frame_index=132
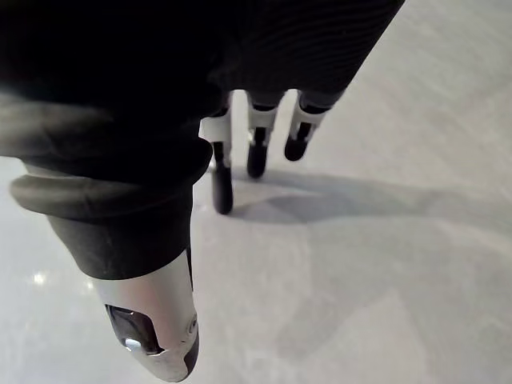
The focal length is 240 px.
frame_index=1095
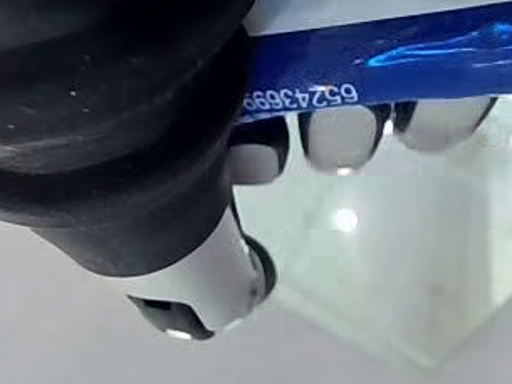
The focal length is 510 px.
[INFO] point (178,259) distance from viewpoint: 82 millimeters
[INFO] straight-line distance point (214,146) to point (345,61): 24 millimeters
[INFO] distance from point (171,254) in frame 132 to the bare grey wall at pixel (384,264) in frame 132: 157 millimeters
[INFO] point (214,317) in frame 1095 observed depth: 99 millimeters
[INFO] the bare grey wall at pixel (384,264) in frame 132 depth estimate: 167 millimeters
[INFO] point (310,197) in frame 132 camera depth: 174 millimeters
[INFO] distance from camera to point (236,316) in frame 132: 143 millimeters
